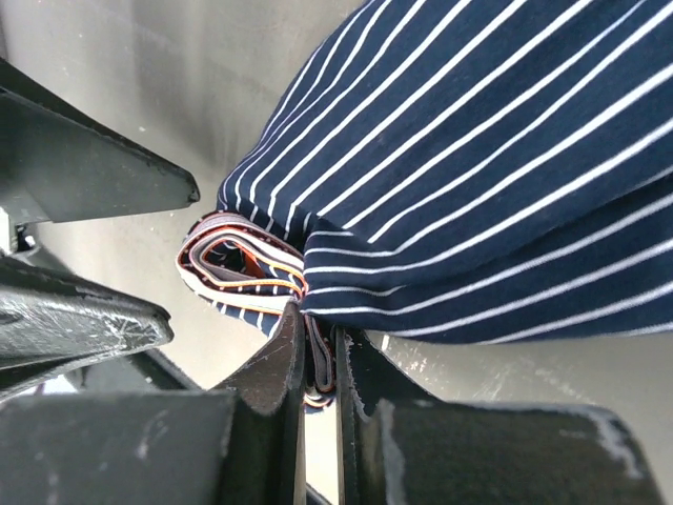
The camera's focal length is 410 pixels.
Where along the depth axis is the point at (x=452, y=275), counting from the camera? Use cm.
10
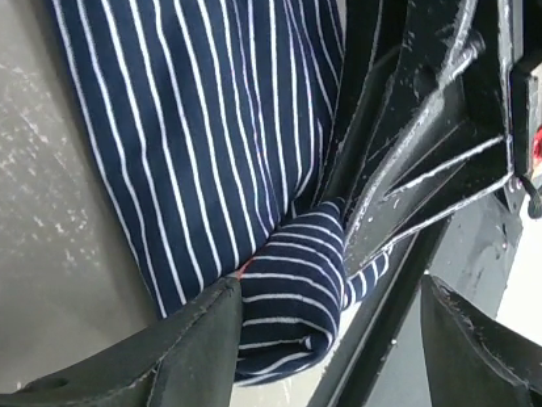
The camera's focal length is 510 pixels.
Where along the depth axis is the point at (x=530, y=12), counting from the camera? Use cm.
15
